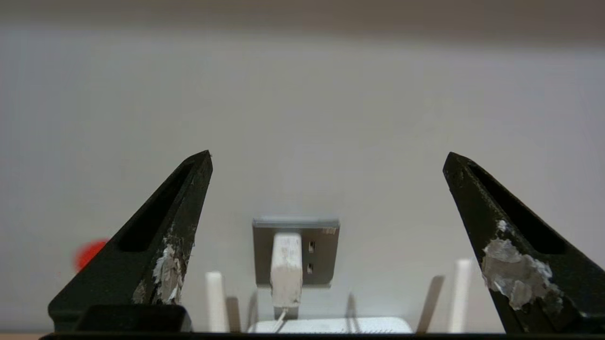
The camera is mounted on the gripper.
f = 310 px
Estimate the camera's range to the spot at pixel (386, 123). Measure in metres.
0.317

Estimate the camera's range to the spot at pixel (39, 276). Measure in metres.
0.374

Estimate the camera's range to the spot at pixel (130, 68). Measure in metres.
0.275

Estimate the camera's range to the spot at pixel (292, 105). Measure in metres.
0.303

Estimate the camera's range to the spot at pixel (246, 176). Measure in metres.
0.333

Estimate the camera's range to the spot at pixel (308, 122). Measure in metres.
0.312

